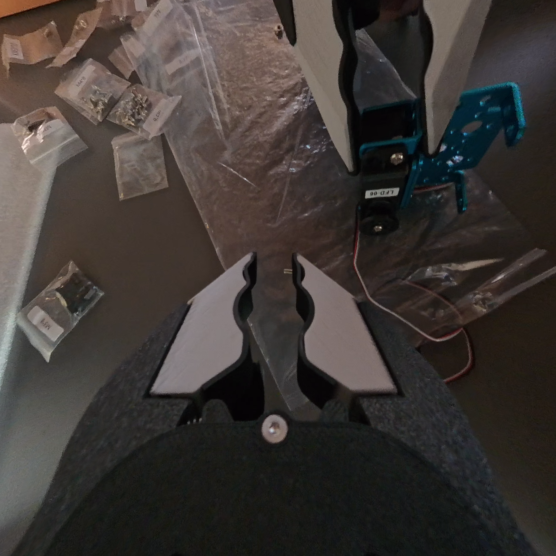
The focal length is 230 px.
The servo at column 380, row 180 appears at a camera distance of 11.0 centimeters.
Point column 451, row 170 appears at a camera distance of 12.8 centimeters.
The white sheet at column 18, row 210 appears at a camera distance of 18.5 centimeters.
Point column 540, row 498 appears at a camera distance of 12.0 centimeters.
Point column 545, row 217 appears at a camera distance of 14.3 centimeters.
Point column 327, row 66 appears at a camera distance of 10.5 centimeters.
